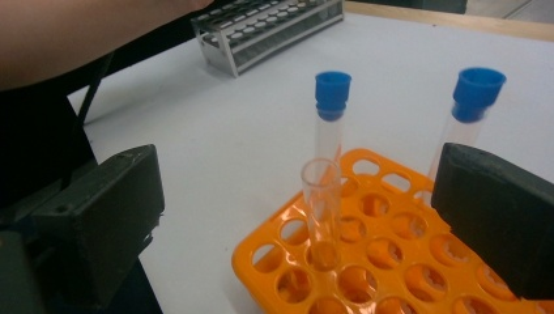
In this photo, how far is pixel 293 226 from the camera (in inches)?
7.17

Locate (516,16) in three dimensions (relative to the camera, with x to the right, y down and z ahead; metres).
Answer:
(1.552, -0.911, 1.818)

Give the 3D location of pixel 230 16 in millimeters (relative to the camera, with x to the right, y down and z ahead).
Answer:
(-69, -215, 429)

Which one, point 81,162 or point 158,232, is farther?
point 81,162

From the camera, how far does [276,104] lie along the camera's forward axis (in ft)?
1.181

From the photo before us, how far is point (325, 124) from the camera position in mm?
139

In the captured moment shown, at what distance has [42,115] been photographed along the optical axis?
1120mm

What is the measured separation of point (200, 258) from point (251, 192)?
71 millimetres

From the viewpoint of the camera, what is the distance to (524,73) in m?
0.306

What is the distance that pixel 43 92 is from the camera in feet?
3.553

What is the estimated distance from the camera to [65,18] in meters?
0.318

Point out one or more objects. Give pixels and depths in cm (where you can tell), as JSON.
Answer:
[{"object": "orange rack", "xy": [373, 280], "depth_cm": 14.5}, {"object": "uncapped clear tube", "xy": [320, 208]}]

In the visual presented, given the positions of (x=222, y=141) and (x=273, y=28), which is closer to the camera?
(x=222, y=141)

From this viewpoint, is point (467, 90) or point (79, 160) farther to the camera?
point (79, 160)

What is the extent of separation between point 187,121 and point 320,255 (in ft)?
0.941

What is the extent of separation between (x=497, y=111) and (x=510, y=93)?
0.037 metres

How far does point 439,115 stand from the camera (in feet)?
0.937

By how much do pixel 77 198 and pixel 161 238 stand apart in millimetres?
202
